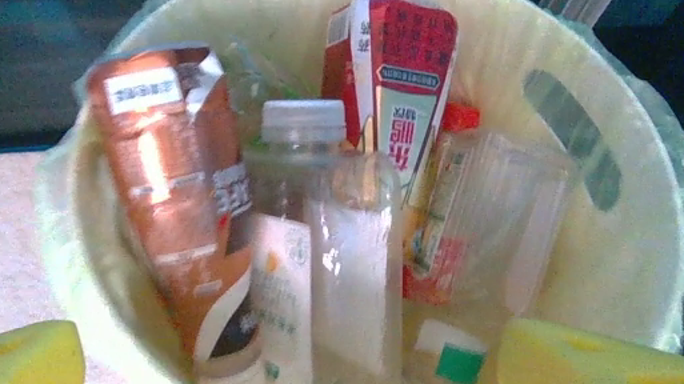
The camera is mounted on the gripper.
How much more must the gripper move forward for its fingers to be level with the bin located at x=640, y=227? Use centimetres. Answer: 11.7
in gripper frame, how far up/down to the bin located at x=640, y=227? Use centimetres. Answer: 5.5 down
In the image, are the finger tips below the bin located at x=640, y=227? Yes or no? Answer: Yes
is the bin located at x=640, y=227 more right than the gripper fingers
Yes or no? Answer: Yes
